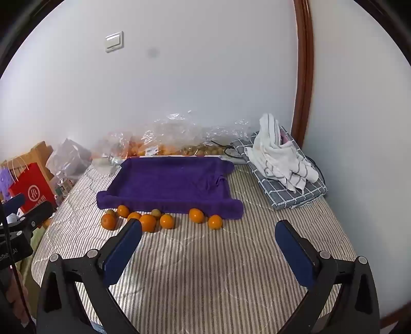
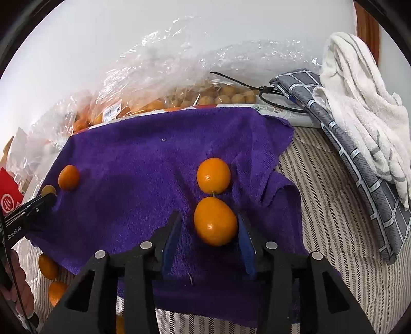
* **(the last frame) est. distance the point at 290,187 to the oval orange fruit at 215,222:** 0.060 meters.
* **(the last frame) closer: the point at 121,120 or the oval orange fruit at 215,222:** The oval orange fruit at 215,222.
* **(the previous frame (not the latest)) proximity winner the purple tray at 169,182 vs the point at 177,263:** The point at 177,263.
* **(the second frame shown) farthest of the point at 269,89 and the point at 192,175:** The point at 269,89.
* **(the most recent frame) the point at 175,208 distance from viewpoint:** 0.144 meters.
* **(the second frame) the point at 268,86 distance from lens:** 0.250 meters.
